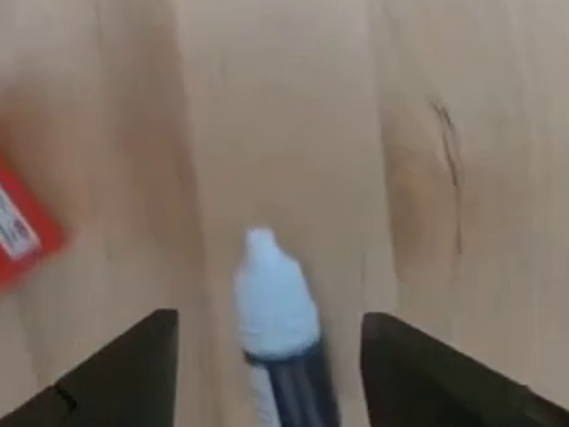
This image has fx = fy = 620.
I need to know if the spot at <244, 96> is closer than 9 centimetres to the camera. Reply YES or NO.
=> NO
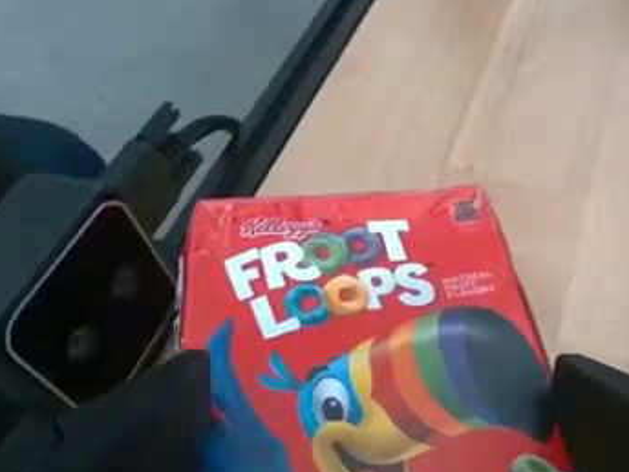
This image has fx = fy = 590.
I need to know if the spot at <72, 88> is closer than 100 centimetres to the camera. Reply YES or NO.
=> NO
